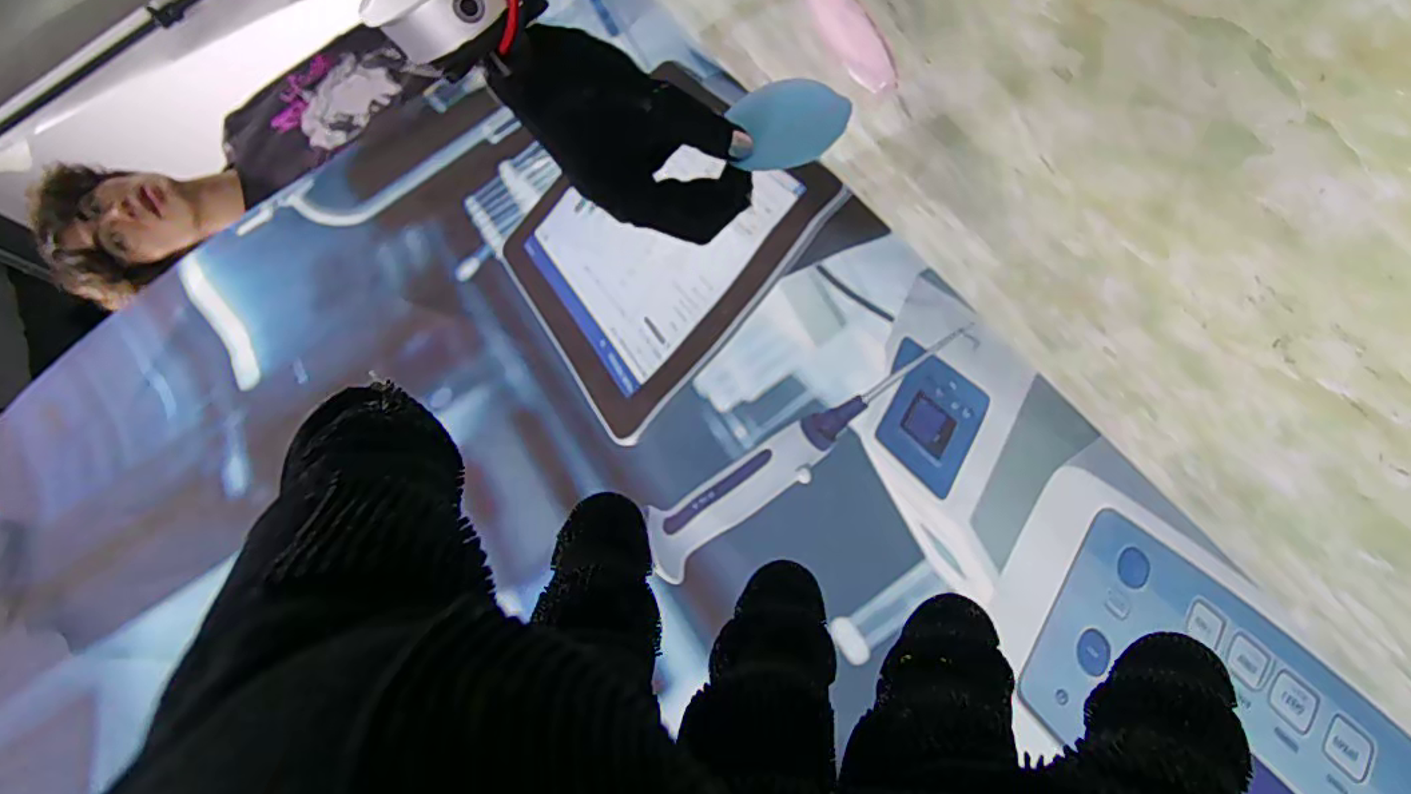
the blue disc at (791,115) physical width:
6 centimetres
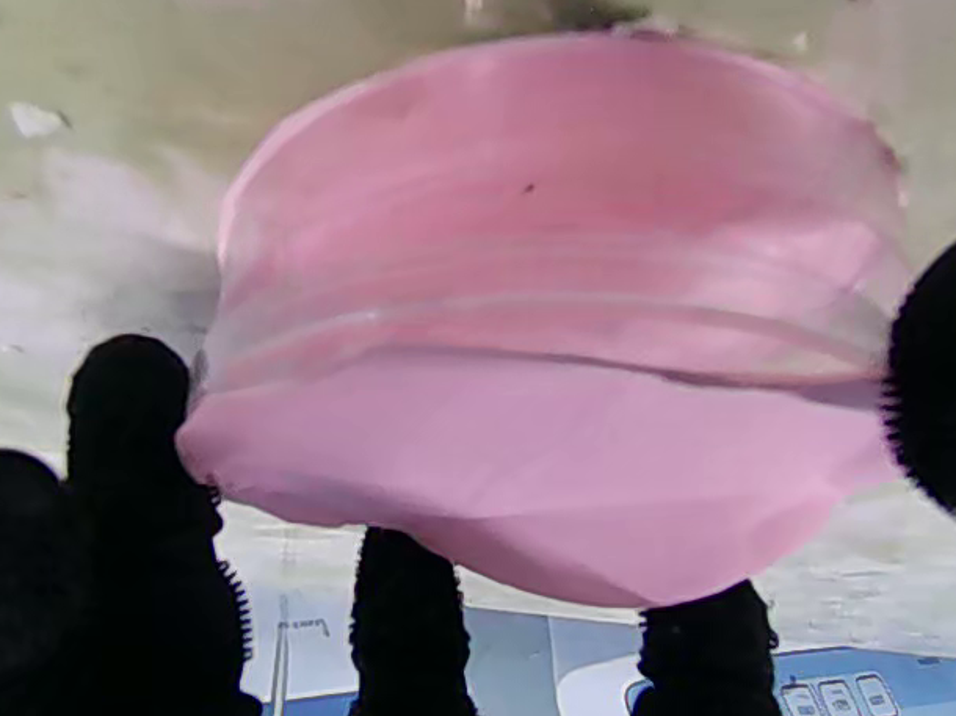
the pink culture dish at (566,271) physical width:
7 centimetres
